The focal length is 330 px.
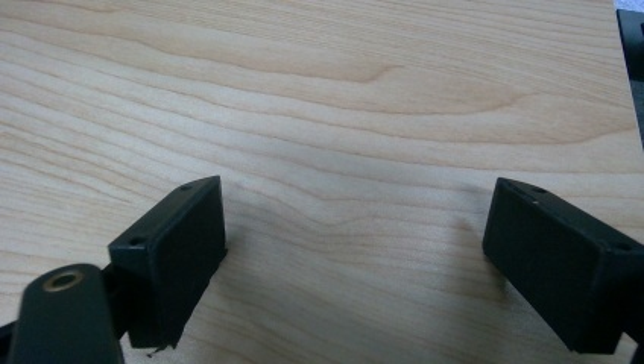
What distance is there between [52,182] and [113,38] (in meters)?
0.073

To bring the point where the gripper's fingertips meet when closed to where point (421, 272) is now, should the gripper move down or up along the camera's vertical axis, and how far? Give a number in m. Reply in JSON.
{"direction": "down", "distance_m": 0.021}

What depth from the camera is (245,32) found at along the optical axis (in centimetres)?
14.8

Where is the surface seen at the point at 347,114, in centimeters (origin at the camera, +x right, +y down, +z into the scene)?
(1.0, -2.6, 12.6)

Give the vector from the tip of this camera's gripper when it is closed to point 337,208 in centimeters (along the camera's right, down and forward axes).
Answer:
(-0.3, 0.2, -0.4)

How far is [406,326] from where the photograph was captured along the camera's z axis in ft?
0.303

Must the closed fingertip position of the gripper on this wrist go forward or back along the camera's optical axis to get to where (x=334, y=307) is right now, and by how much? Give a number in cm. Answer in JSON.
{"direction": "back", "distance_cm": 1.7}

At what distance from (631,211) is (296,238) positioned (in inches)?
4.31

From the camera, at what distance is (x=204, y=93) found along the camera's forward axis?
0.433 ft

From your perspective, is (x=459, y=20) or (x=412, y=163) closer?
(x=412, y=163)

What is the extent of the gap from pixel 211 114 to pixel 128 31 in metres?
0.067

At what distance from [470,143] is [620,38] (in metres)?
0.094

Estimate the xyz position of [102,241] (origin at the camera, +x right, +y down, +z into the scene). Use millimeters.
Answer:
(-70, 19, 105)

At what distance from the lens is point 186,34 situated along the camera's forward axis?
0.487 feet

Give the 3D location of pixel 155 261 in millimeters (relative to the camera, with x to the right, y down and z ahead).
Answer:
(-30, 15, 60)

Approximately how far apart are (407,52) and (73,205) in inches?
5.51

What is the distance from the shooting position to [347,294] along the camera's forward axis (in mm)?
96

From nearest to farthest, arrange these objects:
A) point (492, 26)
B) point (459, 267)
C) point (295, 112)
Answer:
point (459, 267) → point (295, 112) → point (492, 26)

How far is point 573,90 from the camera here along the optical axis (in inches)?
5.15

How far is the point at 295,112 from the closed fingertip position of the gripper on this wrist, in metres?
0.041

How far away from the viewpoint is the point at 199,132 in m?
0.123

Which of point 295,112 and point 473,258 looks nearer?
point 473,258

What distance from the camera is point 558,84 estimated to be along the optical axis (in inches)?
5.22

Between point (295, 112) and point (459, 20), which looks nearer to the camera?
point (295, 112)

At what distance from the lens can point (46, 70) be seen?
0.139 metres

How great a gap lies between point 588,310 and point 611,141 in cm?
9.0

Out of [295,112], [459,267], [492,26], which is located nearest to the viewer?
[459,267]
